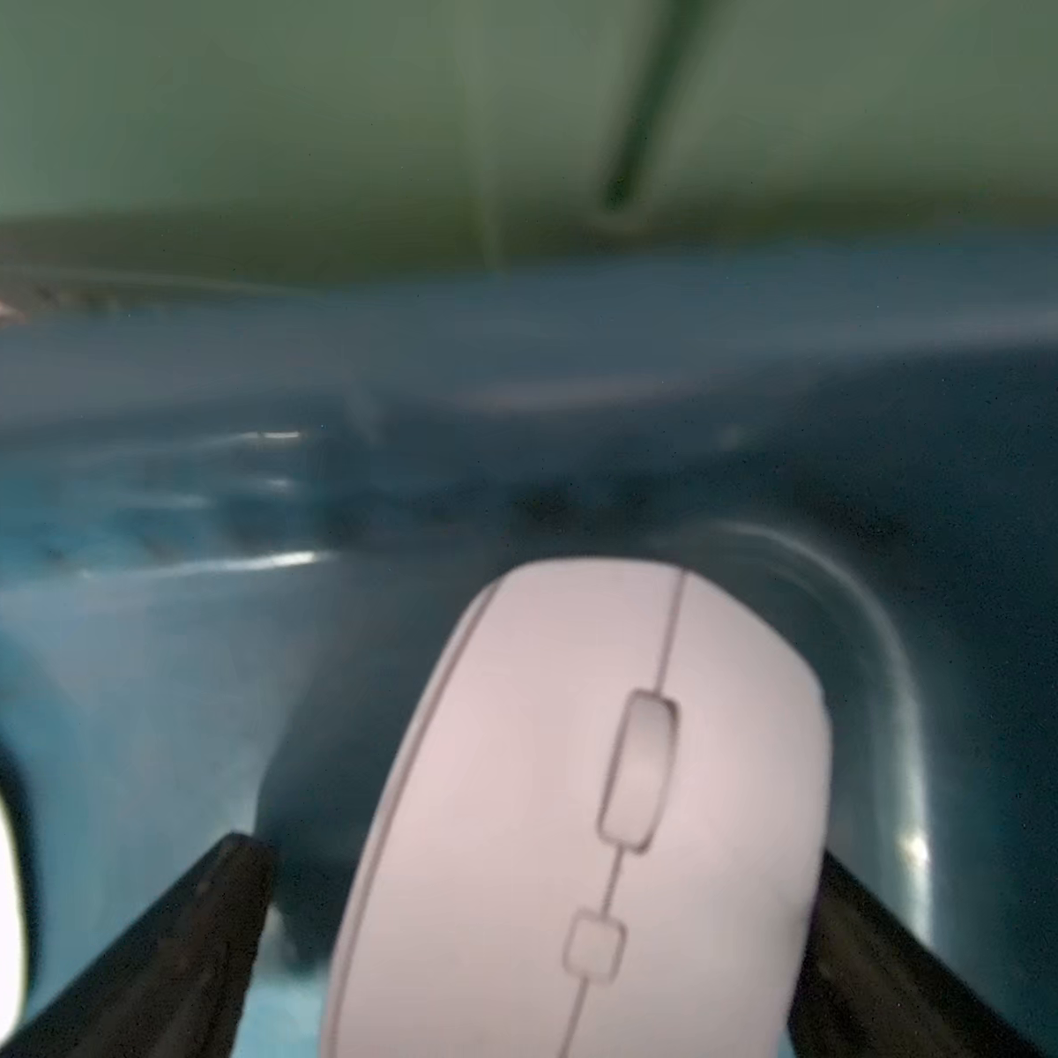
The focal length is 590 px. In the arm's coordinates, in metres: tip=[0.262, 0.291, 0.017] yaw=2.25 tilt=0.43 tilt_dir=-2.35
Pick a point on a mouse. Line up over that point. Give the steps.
Mouse: pixel (581, 779)
Where the gripper would land: (508, 869)
Gap right in the image ≈ 0.009 m
Gap up in the image ≈ 0.026 m
Image right, in the arm's axes = (cos(yaw), sin(yaw)) = (cos(2.25), sin(2.25)) = (-0.628, 0.778)
Image up, in the arm's axes = (-sin(yaw), cos(yaw)) = (-0.778, -0.628)
Move = gap right × image right + gap up × image up = 0.009 × (-0.628, 0.778) + 0.026 × (-0.778, -0.628) = (-0.026, -0.009) m
New position = tip + move = (0.262, 0.291) + (-0.026, -0.009) = (0.236, 0.282) m
Length of the move = √((-0.026)² + (-0.009)²) = 0.028 m
Lined up already (within 0.02 m)? 0.028 ≥ 0.02, so no
